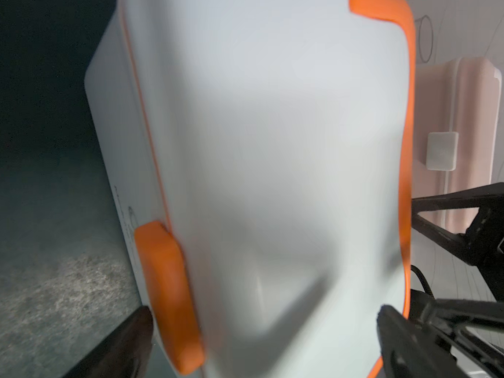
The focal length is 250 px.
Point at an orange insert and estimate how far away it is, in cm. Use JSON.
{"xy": [156, 245], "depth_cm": 8.1}
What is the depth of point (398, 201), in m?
0.14
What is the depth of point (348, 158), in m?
0.10
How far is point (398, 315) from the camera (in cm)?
8.5
